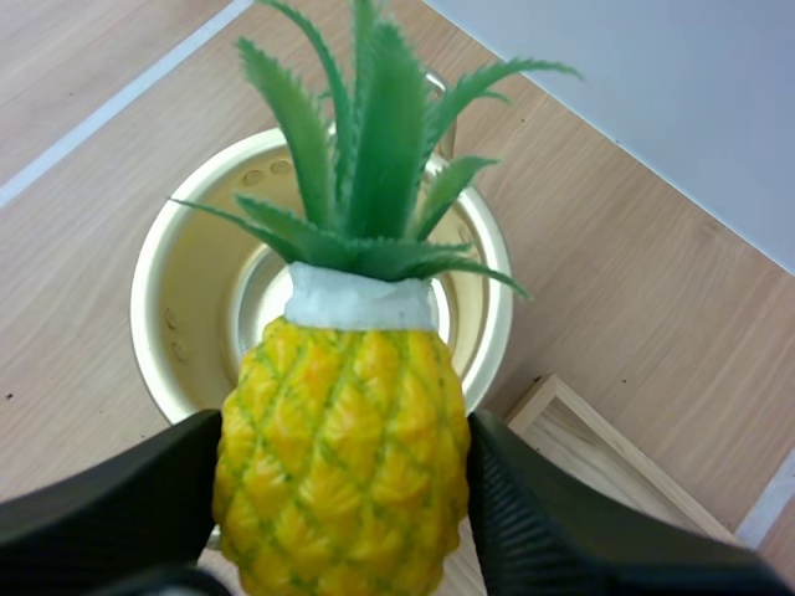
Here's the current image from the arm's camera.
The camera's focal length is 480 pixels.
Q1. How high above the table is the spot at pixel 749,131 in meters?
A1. 0.040

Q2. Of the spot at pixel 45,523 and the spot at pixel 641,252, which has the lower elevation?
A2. spot at pixel 641,252

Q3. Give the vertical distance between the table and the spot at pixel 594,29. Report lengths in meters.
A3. 0.034

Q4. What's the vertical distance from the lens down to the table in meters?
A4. 0.270

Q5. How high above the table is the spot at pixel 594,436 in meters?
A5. 0.017

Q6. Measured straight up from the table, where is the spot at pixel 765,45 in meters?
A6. 0.071

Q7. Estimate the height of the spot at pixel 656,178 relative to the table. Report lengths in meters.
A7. 0.000

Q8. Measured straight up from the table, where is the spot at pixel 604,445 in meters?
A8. 0.016

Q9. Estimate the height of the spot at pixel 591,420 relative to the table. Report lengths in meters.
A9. 0.024

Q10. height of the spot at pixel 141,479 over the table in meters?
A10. 0.182

